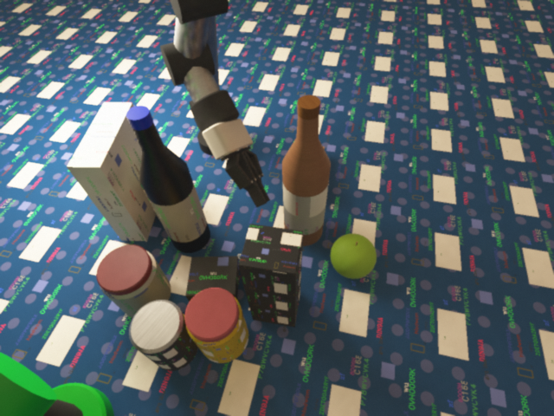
quick check: the box at (114, 172) or the can at (163, 335) closer to cam?
(a) the can
(b) the box
a
quick check: the spot at (25, 87) or the spot at (178, 197) closer to cam?
(a) the spot at (178, 197)
(b) the spot at (25, 87)
a
quick check: the jar at (216, 324) or the spot at (412, 188) closer to cam?
(a) the jar at (216, 324)
(b) the spot at (412, 188)
a
